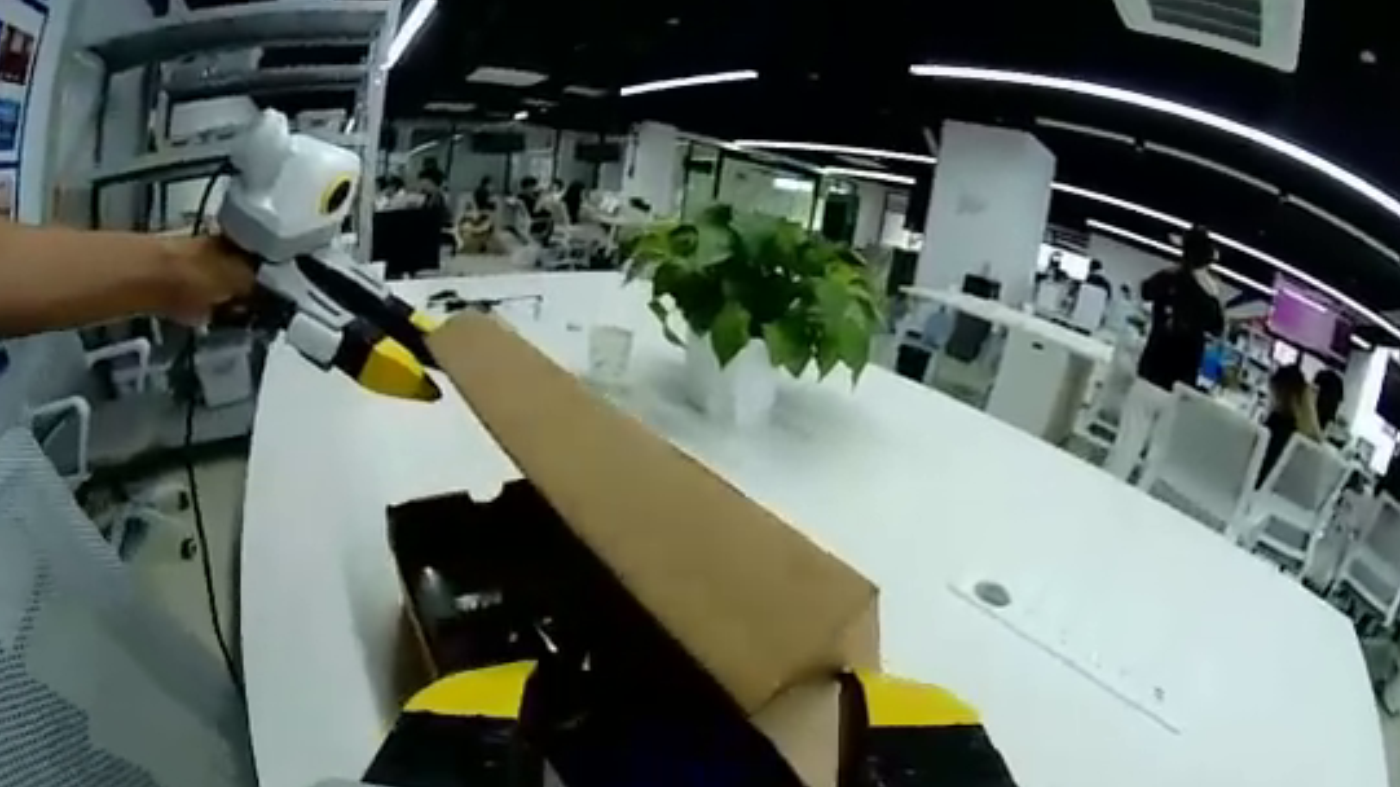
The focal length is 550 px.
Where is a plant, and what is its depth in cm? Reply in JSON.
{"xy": [746, 275], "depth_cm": 65.1}
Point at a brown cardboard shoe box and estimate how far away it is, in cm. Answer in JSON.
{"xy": [775, 617], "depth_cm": 11.5}
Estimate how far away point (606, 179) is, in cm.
599.7
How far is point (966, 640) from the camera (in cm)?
39.7
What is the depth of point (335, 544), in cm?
39.7
